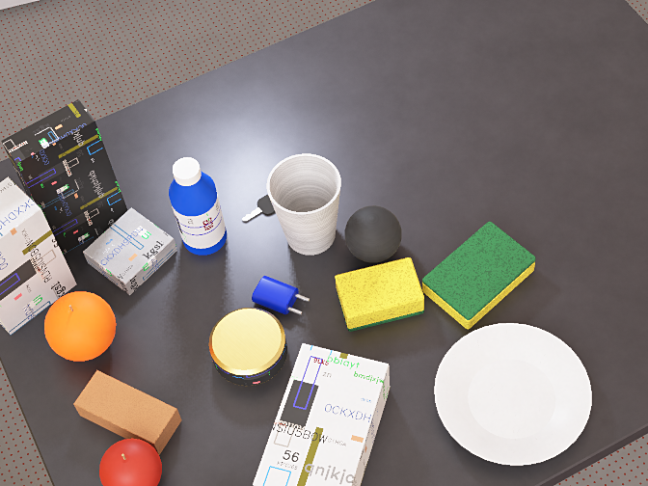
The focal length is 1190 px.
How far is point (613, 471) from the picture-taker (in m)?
1.991

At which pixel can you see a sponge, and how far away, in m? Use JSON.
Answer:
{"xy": [478, 275], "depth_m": 1.351}

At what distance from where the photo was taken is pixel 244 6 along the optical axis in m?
2.627

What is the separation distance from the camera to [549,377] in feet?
4.267

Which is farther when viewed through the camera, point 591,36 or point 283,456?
point 591,36

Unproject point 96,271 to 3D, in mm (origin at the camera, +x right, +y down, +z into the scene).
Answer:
(-270, 34, 1421)

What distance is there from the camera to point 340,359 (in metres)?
1.267

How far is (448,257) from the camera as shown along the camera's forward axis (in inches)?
53.77

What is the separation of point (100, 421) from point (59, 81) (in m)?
1.395

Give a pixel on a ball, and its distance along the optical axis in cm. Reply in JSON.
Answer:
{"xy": [373, 233], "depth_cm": 135.0}

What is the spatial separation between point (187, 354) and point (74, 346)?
127 millimetres

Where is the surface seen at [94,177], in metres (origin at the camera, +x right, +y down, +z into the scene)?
(-0.264, -0.075, 1.369)

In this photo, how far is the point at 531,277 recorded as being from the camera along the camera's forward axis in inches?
54.18

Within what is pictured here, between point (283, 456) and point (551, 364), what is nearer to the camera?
point (283, 456)

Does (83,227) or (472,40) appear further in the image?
(472,40)

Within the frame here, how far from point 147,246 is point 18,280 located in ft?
0.510

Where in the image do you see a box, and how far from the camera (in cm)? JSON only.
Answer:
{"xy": [130, 251], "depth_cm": 140.1}

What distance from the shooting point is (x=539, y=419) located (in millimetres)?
1275

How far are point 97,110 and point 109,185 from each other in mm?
1139

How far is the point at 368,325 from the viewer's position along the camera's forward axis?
4.432ft

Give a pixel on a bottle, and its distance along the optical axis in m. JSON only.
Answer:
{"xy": [197, 208], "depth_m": 1.342}
